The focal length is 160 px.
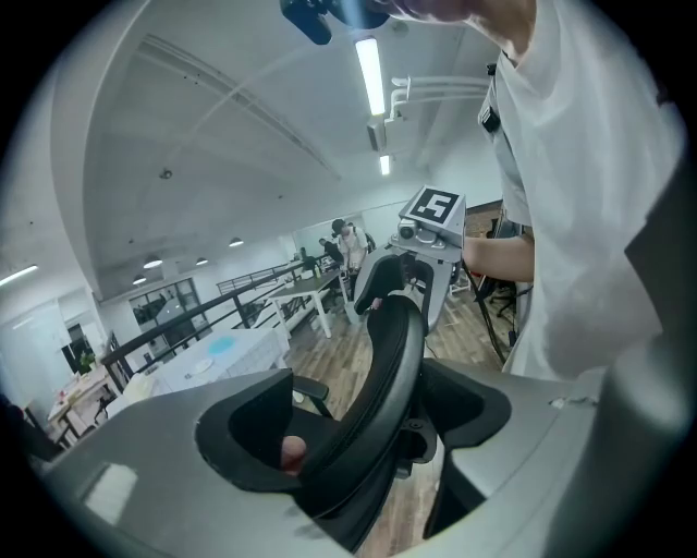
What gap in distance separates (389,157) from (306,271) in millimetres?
3182

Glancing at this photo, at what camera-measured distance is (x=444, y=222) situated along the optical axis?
6.54 inches

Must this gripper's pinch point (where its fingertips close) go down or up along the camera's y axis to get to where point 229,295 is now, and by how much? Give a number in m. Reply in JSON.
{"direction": "down", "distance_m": 0.151}

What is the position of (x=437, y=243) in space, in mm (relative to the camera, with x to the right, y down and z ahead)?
(103, -44, 181)

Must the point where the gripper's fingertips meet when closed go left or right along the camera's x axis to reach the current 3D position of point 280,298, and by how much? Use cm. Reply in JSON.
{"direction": "left", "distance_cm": 106.0}

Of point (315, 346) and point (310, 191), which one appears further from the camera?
point (310, 191)

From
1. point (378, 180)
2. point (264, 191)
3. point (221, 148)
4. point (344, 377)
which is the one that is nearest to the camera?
point (344, 377)

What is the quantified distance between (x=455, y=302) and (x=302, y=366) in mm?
2496

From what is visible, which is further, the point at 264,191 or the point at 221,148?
the point at 264,191

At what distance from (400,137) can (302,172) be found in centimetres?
282.9

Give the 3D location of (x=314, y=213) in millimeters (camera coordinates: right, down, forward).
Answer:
(-1337, -2458, 5679)

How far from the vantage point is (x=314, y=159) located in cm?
358.9

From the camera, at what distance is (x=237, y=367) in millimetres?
832

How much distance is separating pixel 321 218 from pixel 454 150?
4569 mm

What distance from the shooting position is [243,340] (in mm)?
1069

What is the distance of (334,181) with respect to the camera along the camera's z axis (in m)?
5.291

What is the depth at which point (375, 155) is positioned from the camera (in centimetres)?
394.9

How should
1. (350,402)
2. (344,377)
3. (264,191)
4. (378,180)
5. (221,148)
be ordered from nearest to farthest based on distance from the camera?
(350,402) → (344,377) → (221,148) → (264,191) → (378,180)

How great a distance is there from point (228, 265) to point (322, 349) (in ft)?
21.432

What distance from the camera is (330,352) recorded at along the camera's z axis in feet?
6.774

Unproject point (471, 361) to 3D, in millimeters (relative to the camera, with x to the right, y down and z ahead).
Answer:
(1177, 794, 1312)

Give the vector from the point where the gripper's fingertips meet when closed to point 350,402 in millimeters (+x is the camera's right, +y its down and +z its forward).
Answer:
(-15, 1036, 1161)

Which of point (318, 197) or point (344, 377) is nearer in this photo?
point (344, 377)

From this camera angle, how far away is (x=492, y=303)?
6.799 ft

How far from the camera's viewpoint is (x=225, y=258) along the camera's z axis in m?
6.078

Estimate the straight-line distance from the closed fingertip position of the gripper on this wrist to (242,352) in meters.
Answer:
1.158

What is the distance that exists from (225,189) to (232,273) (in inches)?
153.60
